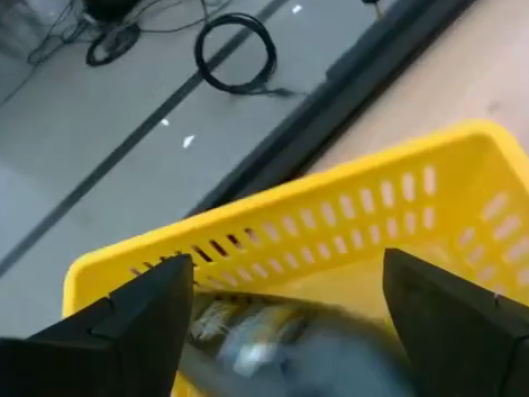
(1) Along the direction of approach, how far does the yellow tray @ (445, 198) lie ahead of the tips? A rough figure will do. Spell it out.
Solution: two centimetres
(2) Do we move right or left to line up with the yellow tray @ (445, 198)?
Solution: right
